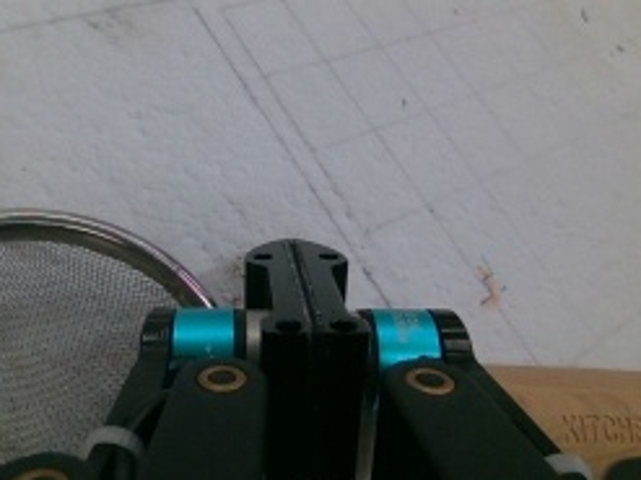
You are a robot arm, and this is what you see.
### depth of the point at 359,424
It's 76 millimetres away.

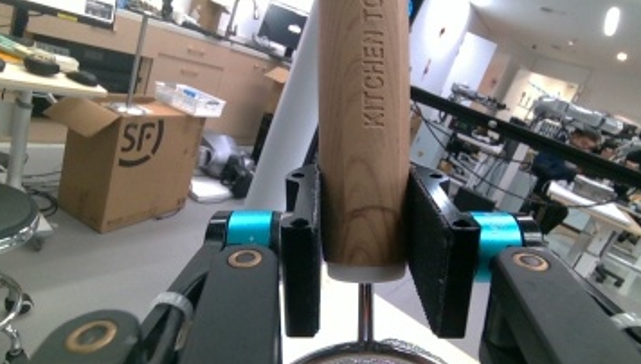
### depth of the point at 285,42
It's 3568 millimetres away.

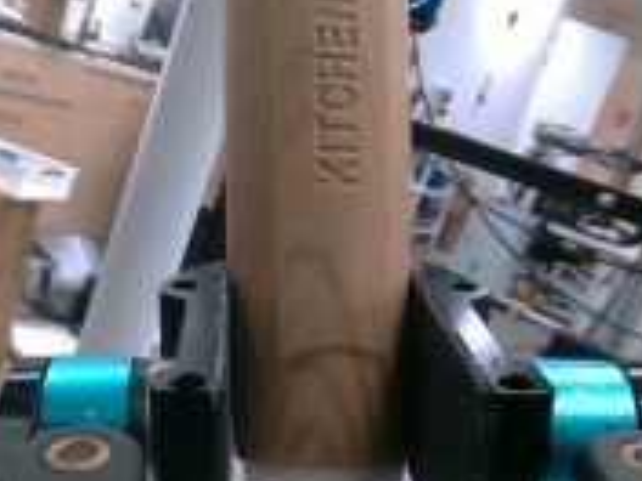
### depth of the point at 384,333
It's 100 millimetres away.

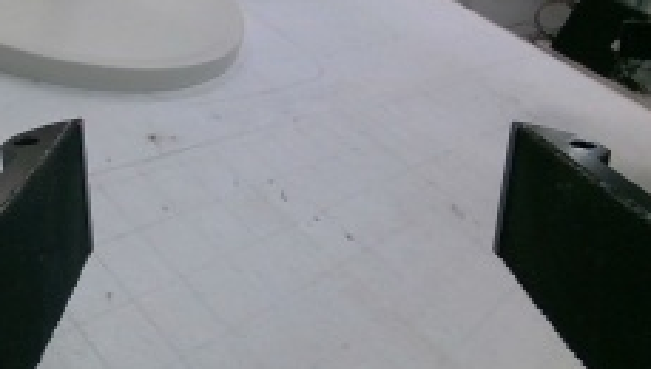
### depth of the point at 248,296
It's 204 millimetres away.

